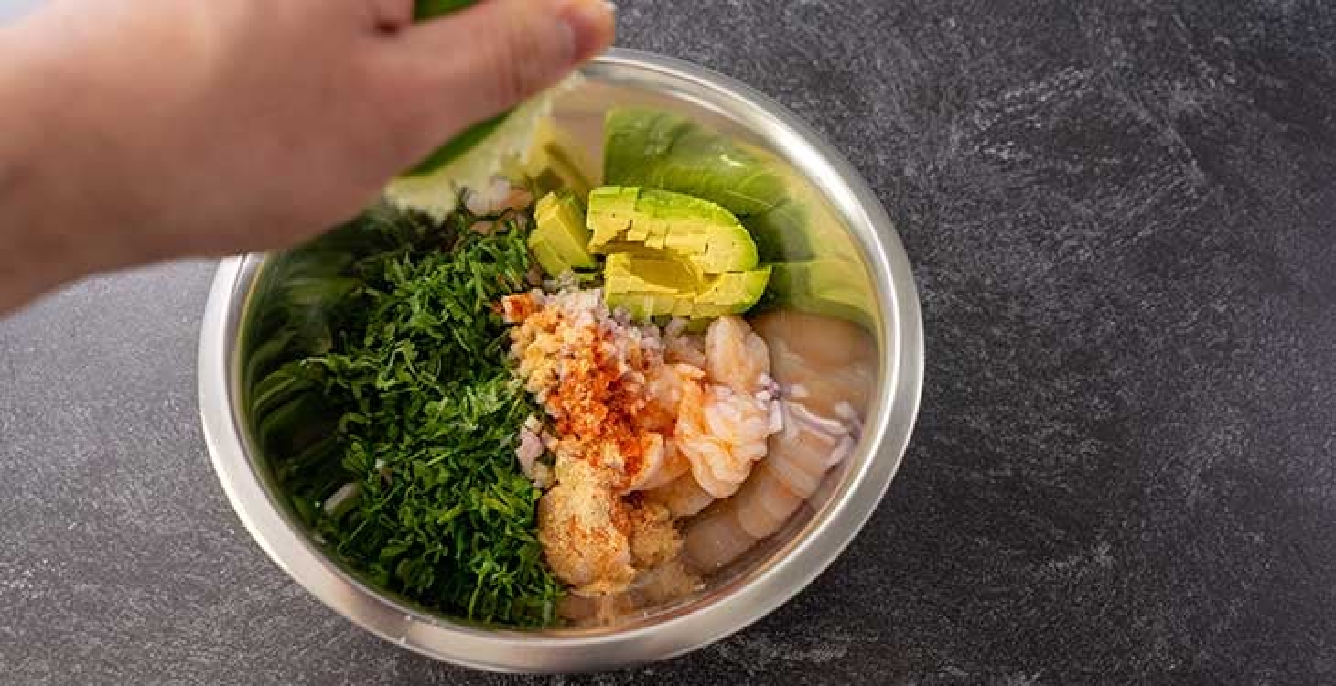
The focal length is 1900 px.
Before the grasp: does the stainless steel bowl at (721, 589) fit within a 40 cm grip aperture?
(A) Yes
(B) No
A
Estimate the distance between the camera and the stainless steel bowl at (721, 589).
(A) 175.1 cm
(B) 57.9 cm
(C) 100.7 cm
B
